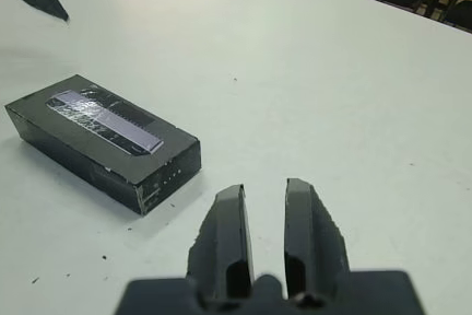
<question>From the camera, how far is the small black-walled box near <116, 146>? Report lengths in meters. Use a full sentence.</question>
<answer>Seen from the camera, the small black-walled box near <116, 146> lies at a depth of 0.199 meters.</answer>
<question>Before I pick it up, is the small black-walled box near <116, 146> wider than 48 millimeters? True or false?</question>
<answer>true</answer>
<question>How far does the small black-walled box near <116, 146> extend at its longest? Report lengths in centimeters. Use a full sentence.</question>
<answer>The estimated length of the small black-walled box near <116, 146> is 12.0 centimeters.</answer>
